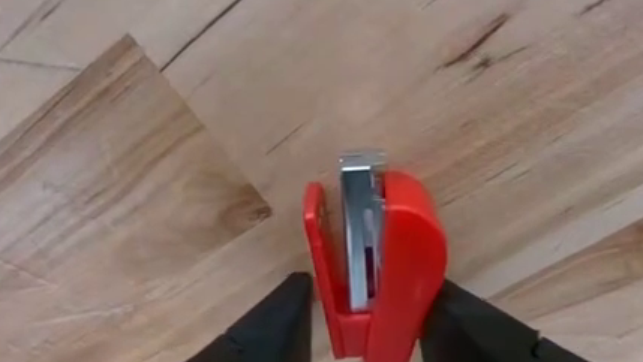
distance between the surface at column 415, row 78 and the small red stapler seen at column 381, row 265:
3.5 cm
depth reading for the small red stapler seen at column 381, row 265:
8.9 cm
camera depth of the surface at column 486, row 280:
10.9 cm
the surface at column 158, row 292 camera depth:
11.0 cm
